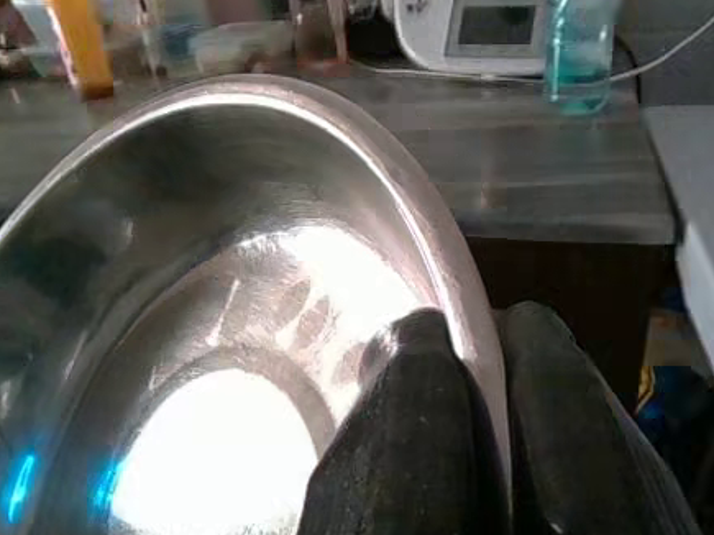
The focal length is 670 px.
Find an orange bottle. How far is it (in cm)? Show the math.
Position in the image: (74, 27)
Opposite edges: (60, 39), (100, 25)
Apparent size = sqrt((100 - 60)**2 + (39 - 25)**2) = 42 px
Actual size ~ 5.1 cm
Depth = focal length * actual size / apparent size = 670 * 5.1 / 42 = 81.4 cm
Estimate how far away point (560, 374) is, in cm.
7.4
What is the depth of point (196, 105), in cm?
13.0
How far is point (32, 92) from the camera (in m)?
0.917
